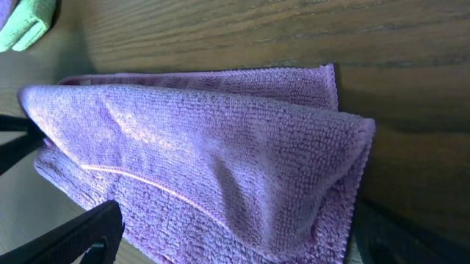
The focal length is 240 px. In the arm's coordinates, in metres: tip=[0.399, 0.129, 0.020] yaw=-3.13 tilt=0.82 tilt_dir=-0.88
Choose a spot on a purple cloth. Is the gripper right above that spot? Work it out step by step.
Purple cloth: at (224, 152)
Spot straight below the gripper: (247, 214)
Gap right in the image ≈ -0.011 m
Gap up in the image ≈ 0.027 m
Image right, in the arm's axes = (cos(yaw), sin(yaw)) = (cos(-3.13), sin(-3.13)) = (-1.000, -0.012)
Image up, in the arm's axes = (-sin(yaw), cos(yaw)) = (0.012, -1.000)
Move = gap right × image right + gap up × image up = -0.011 × (-1.000, -0.012) + 0.027 × (0.012, -1.000) = (0.011, -0.027) m
Target = tip + move = (0.399, 0.129) + (0.011, -0.027) = (0.410, 0.102) m
Length of the move = √(0.011² + (-0.027)²) = 0.029 m
Lined up (within 0.02 m)? 0.029 ≥ 0.02, so no
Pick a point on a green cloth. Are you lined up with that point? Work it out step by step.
Green cloth: at (28, 23)
Spot straight below the gripper: (247, 214)
Gap right in the image ≈ -0.340 m
Gap up in the image ≈ 0.219 m
Image right, in the arm's axes = (cos(yaw), sin(yaw)) = (cos(-3.13), sin(-3.13)) = (-1.000, -0.012)
Image up, in the arm's axes = (-sin(yaw), cos(yaw)) = (0.012, -1.000)
Move = gap right × image right + gap up × image up = -0.340 × (-1.000, -0.012) + 0.219 × (0.012, -1.000) = (0.343, -0.215) m
Target = tip + move = (0.399, 0.129) + (0.343, -0.215) = (0.742, -0.086) m
Length of the move = √(0.343² + (-0.215)²) = 0.405 m
Lined up (within 0.02 m)? 0.405 ≥ 0.02, so no
